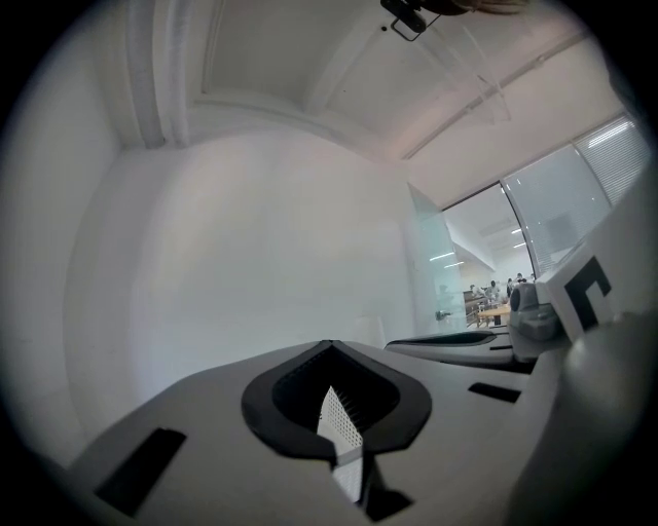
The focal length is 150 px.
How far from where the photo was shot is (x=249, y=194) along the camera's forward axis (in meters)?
0.732

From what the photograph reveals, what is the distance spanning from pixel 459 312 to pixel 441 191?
65.59 inches

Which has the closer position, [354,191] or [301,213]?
[301,213]

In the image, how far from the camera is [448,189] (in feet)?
5.772

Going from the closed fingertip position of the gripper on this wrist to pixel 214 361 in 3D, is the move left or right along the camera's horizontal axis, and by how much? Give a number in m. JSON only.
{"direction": "left", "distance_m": 0.473}

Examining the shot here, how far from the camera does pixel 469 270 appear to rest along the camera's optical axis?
3879 mm

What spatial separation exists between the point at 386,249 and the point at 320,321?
70.4cm

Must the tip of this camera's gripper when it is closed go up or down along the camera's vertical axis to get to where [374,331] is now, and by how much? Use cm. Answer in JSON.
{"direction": "down", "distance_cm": 22.6}

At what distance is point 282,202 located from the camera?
80.8cm

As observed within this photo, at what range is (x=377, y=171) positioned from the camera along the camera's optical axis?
4.504ft

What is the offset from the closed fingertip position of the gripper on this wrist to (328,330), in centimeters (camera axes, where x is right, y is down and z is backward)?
(-1.1, 28.7, -63.0)

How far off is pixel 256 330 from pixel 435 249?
1.701 m

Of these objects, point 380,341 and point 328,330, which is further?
point 328,330

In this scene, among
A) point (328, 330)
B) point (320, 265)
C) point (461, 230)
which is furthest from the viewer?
point (461, 230)

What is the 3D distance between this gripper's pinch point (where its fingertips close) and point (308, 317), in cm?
64.9

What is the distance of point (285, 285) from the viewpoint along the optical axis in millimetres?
708

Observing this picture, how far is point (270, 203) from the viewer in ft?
2.548

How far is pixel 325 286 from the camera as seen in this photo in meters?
0.800

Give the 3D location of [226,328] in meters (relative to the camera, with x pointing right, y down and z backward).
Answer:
(-0.421, 0.272, -0.545)

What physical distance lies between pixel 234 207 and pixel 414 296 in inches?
53.15

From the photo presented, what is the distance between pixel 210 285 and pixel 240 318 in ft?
0.628

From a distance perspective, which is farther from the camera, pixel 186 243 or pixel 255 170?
pixel 255 170

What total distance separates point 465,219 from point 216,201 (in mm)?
3684

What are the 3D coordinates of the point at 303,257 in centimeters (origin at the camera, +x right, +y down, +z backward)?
(-12.9, -2.6, -78.7)

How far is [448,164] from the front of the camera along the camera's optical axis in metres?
1.729

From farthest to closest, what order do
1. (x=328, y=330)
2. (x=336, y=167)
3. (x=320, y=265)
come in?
(x=336, y=167) > (x=320, y=265) > (x=328, y=330)

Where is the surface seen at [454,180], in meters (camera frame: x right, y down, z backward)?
(1.776, -1.163, -1.683)
